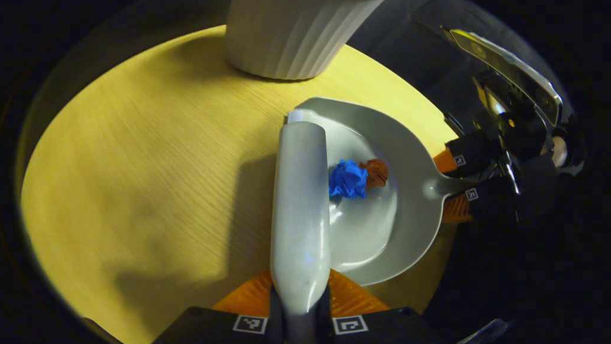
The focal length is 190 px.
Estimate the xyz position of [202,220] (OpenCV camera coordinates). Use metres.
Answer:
(-0.093, 0.049, 0.148)

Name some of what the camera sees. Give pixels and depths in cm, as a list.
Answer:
- small grey broom (301,204): 11.8 cm
- dustpan (393,228): 18.9 cm

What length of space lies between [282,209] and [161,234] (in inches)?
4.75

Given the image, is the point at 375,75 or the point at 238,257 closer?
the point at 238,257

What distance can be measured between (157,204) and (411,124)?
1.191 ft

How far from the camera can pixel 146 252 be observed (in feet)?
0.37

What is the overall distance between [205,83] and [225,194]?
0.18m

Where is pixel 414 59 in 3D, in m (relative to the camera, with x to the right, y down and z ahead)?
(0.338, -0.399, 0.415)

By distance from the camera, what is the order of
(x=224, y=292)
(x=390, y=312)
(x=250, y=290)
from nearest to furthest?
(x=390, y=312)
(x=250, y=290)
(x=224, y=292)

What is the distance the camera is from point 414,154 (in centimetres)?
19.7

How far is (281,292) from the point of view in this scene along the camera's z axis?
9.3 cm

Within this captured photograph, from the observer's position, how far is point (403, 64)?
1.449ft

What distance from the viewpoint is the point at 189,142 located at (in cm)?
17.0

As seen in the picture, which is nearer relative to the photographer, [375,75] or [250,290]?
[250,290]

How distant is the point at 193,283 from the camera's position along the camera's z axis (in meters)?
0.12

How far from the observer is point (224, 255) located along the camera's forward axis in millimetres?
142

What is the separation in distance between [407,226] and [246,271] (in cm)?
17.6

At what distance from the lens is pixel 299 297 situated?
0.09 m
